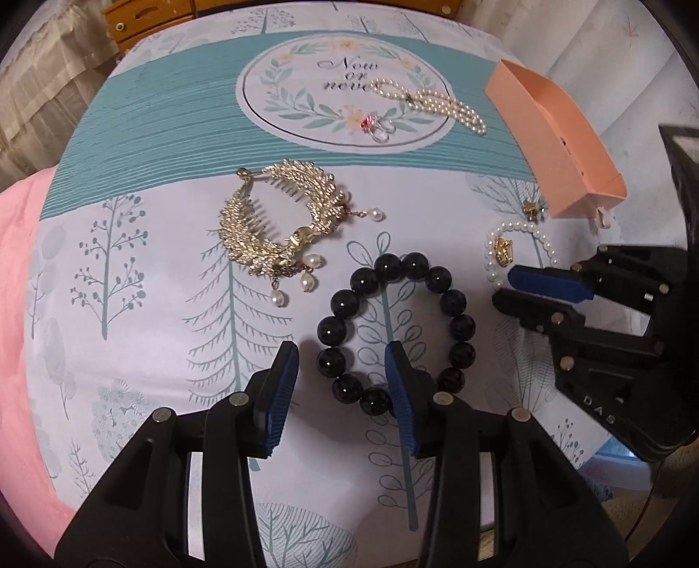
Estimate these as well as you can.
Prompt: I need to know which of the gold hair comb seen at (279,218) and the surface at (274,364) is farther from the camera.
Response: It's the gold hair comb seen at (279,218).

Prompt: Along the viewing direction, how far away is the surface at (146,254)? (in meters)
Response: It's about 0.140m away.

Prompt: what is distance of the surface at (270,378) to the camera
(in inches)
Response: Around 3.6in.

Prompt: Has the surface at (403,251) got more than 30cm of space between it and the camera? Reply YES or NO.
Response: NO

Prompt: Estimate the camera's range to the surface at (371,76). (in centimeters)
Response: Looks like 19.9cm.

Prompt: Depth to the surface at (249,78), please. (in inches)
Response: It's roughly 7.4in from the lens.

